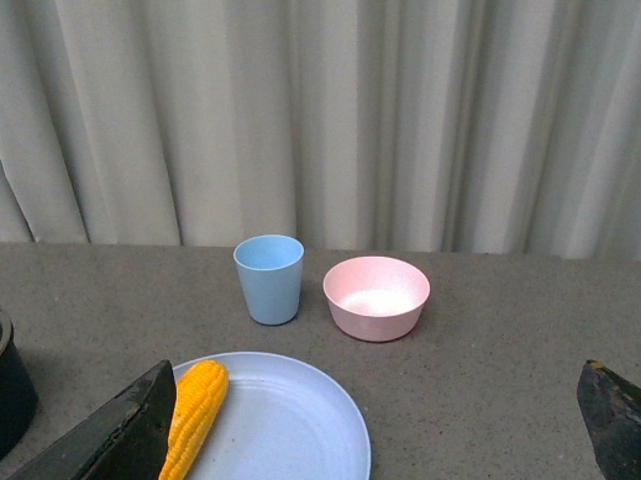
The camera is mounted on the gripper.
Which way, and how far, should the hand shift sideways to be centered on the plate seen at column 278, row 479?
A. 5 cm to the left
B. 5 cm to the right
A.
how far to the corn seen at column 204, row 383 from gripper tips in each direction
A. 12 cm to the right; 24 cm down; 24 cm forward
B. 12 cm to the left; 24 cm down; 24 cm forward
C. 12 cm to the left; 24 cm up; 24 cm forward
D. 12 cm to the right; 24 cm up; 24 cm forward
B.
Determine the axial distance between the fingertips and the plate.
A. 17 cm
B. 10 cm
C. 32 cm
A.
